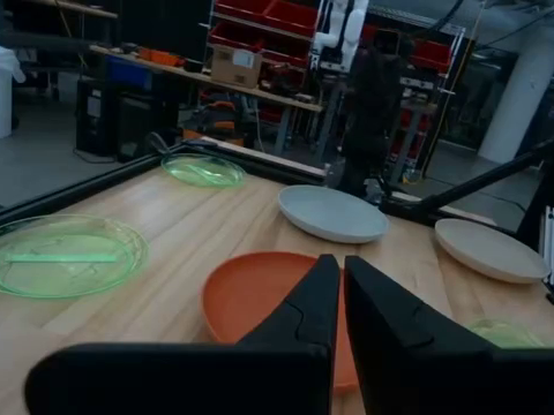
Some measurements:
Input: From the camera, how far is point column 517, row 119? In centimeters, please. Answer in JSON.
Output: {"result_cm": 436.9}
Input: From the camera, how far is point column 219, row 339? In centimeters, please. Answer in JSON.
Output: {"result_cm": 32.9}
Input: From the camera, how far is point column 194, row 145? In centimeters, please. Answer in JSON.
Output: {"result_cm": 85.3}
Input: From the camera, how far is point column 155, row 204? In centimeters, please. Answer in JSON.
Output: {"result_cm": 59.5}
